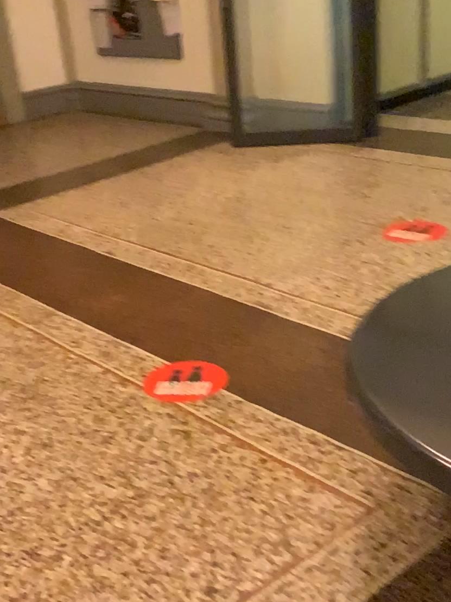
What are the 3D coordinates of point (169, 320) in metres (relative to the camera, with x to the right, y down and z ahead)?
(-0.22, 0.08, 3.49)

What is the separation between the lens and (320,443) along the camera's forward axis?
258 cm

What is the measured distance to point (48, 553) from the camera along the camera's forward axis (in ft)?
7.19

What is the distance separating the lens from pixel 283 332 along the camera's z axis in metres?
3.28

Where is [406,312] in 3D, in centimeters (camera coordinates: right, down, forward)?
(47, 3, 232)

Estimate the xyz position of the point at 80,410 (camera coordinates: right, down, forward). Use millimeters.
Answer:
(-489, 368, 2886)

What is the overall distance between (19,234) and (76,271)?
79cm

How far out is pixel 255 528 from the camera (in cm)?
223

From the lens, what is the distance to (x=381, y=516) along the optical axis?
2.23 m

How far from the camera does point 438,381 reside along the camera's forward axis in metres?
1.97

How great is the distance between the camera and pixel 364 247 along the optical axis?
407cm

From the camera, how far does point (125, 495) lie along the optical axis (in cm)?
241

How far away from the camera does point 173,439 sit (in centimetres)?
267
